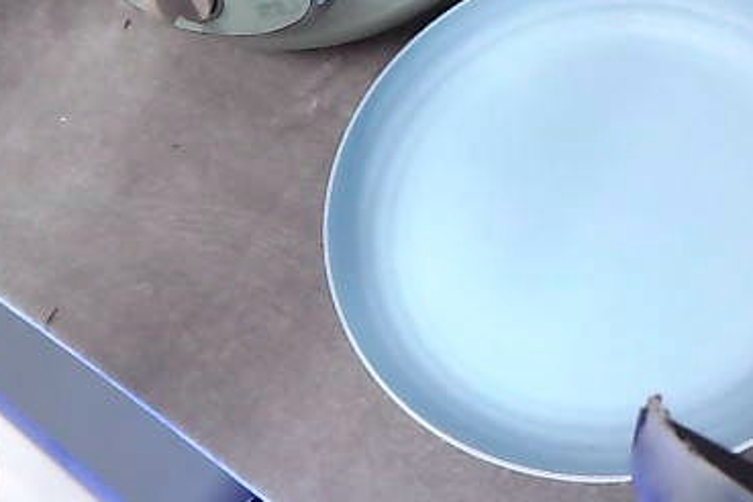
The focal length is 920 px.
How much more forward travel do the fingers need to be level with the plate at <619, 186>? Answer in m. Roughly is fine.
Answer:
0.22 m
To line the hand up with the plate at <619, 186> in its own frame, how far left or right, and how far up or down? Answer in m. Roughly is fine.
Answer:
0.11 m to the right; 0.03 m down
